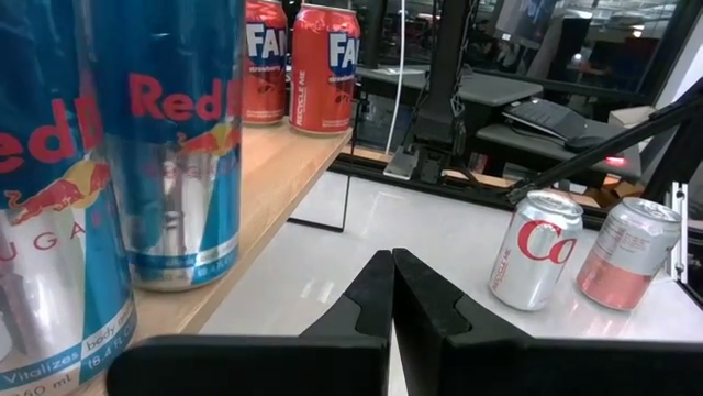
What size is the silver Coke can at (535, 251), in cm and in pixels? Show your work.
True size ~ 12.9 cm
Opposite edges: (512, 306), (559, 195)
Size in pixels = sqrt((559 - 512)**2 + (306 - 195)**2) = 121 px
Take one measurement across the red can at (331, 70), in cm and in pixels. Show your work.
True size ~ 6.0 cm
Opposite edges: (293, 66), (354, 73)
Size in pixels = sqrt((354 - 293)**2 + (73 - 66)**2) = 61 px
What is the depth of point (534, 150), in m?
0.828
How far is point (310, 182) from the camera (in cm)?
27.4
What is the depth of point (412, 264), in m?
0.092
